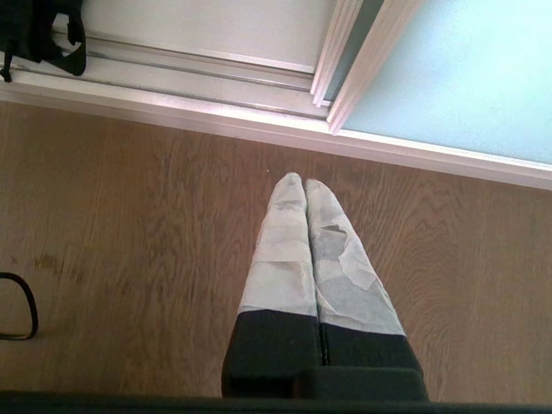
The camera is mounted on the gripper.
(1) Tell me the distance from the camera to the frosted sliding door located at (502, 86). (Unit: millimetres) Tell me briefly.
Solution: Estimated at 360 mm.
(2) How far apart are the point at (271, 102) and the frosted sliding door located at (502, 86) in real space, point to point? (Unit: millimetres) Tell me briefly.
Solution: Close to 283 mm.
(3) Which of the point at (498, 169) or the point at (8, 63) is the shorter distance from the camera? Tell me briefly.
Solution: the point at (8, 63)
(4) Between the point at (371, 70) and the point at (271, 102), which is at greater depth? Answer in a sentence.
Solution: The farther one is the point at (271, 102).
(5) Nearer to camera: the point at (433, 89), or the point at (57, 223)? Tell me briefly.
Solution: The point at (433, 89).
